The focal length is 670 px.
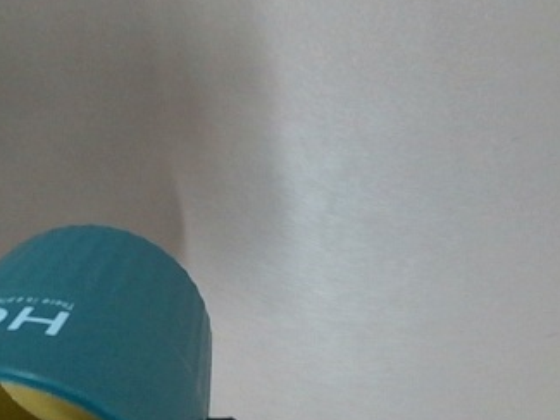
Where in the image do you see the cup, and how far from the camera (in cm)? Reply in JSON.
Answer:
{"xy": [61, 348], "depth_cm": 12.0}

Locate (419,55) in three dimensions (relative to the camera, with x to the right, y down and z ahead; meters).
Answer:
(0.051, -0.056, 0.246)

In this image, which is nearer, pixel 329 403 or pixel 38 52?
pixel 38 52

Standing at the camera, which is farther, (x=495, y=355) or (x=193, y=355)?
(x=495, y=355)

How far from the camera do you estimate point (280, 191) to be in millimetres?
251

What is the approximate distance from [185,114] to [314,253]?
7.2 cm

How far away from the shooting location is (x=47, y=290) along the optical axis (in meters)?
0.14

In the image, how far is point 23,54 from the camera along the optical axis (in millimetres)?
234

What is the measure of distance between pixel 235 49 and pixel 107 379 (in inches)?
5.94

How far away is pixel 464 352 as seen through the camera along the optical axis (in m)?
0.27

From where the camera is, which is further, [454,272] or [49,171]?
[454,272]

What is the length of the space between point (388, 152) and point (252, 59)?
6.1 cm

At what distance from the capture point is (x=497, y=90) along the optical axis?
0.25 metres

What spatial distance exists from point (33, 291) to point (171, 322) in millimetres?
34

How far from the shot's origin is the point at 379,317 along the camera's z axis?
263 mm

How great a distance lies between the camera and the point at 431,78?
24.8cm

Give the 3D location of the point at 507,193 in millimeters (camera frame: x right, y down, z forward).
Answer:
(86, -6, 258)

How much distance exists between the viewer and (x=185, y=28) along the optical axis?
0.24 meters
